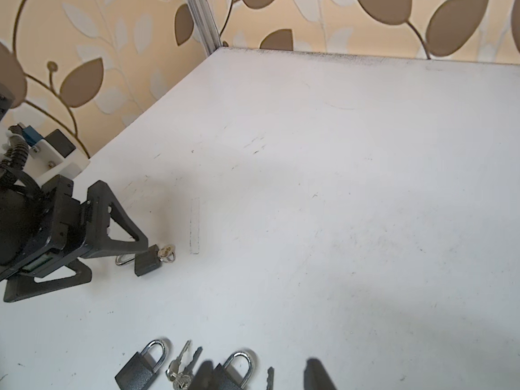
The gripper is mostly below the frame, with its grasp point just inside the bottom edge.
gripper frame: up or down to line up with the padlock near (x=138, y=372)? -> down
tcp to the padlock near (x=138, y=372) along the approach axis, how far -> approximately 125 millimeters
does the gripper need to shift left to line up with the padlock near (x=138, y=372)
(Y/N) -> Y
